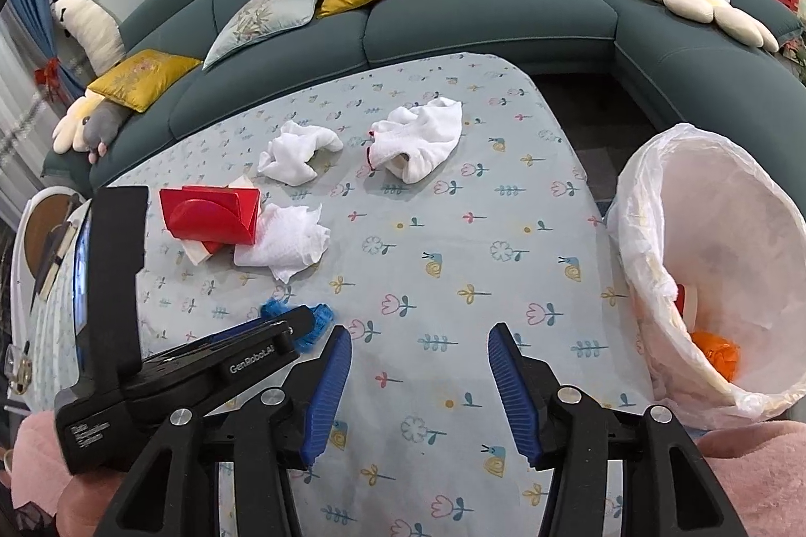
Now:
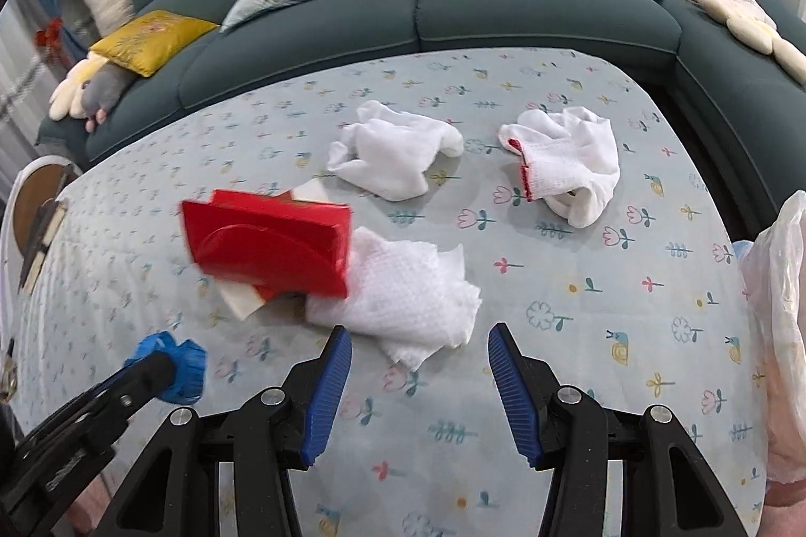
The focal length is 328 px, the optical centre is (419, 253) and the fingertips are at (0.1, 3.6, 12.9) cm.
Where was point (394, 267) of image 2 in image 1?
[281, 222]
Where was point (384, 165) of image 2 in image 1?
[286, 162]
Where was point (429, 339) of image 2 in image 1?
[291, 260]
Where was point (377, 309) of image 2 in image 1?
[268, 248]
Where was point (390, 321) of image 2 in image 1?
[273, 253]
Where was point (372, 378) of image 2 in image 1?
[266, 293]
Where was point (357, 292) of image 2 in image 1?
[260, 241]
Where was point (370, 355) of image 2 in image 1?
[267, 279]
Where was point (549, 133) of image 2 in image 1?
[403, 122]
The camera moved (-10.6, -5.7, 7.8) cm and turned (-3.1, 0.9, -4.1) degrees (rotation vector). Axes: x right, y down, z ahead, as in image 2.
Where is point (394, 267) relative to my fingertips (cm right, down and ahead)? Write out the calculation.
Same point in image 1: (281, 222)
Lens distortion: too large to triangulate
Depth by eye ≈ 18.1 cm
Right of the camera = (x − centre x) × depth ÷ focal length = (394 − 419) × 18.1 ÷ 328 = -1.4 cm
Down from the camera = (y − centre y) × depth ÷ focal length = (267 − 253) × 18.1 ÷ 328 = 0.8 cm
Offset = (right, down, depth) − fingertips = (-1.4, 0.8, 18.1) − (0.1, 3.6, 12.9) = (-1.5, -2.8, 5.2) cm
Would closing now pinch that exact spot? no
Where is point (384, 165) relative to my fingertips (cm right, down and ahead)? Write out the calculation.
Same point in image 1: (286, 162)
Lens distortion: too large to triangulate
Depth by eye ≈ 21.3 cm
Right of the camera ≈ -2.3 cm
Down from the camera ≈ -5.9 cm
Offset = (right, down, depth) − fingertips = (-2.3, -5.9, 21.3) − (0.1, 3.6, 12.9) = (-2.4, -9.5, 8.4) cm
Would closing now pinch that exact spot? no
